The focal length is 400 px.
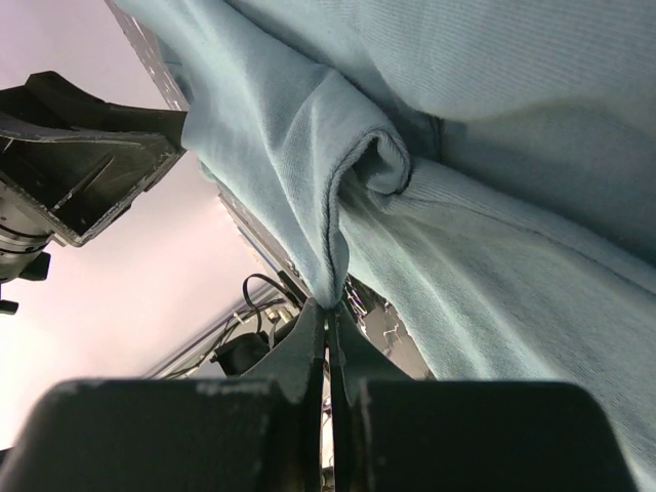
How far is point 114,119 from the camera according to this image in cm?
26.5

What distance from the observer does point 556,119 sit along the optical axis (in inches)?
2.86

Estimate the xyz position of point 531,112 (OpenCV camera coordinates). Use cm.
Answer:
(3.6, -2.5, 7.3)

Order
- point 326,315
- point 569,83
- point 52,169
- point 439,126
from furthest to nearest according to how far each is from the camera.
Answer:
1. point 52,169
2. point 326,315
3. point 439,126
4. point 569,83

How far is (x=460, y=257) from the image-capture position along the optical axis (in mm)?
120

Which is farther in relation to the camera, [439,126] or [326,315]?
[326,315]

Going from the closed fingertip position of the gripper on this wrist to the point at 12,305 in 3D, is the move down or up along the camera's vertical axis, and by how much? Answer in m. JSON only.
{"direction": "down", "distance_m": 0.024}

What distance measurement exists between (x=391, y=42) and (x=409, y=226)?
0.201ft

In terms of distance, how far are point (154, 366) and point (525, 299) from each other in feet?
2.95

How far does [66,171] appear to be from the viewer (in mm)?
233

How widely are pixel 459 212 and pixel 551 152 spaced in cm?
2.1

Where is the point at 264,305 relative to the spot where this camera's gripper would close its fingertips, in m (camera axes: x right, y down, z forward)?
(-0.143, 0.101, 0.719)

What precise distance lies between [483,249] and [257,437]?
8.9 centimetres

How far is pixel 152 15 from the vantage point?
0.665 feet

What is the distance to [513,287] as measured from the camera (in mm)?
108

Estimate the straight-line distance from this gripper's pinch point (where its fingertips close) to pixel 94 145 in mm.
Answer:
172

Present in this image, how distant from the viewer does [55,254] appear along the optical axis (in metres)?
0.61

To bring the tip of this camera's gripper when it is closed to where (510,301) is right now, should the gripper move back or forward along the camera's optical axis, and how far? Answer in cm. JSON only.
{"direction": "back", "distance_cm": 3.8}

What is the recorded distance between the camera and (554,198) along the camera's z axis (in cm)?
8.4

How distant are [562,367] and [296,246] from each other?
0.293 ft

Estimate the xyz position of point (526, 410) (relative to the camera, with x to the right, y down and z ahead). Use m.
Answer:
(0.016, 0.013, 0.032)

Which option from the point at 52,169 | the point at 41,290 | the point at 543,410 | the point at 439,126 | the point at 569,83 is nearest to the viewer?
the point at 543,410

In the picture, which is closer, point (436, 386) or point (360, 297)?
point (436, 386)

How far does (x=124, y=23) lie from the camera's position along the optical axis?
41.1 centimetres

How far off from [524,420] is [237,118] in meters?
0.19

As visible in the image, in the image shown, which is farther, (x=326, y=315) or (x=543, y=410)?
(x=326, y=315)

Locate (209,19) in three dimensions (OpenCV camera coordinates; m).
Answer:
(-0.047, -0.088, 0.152)
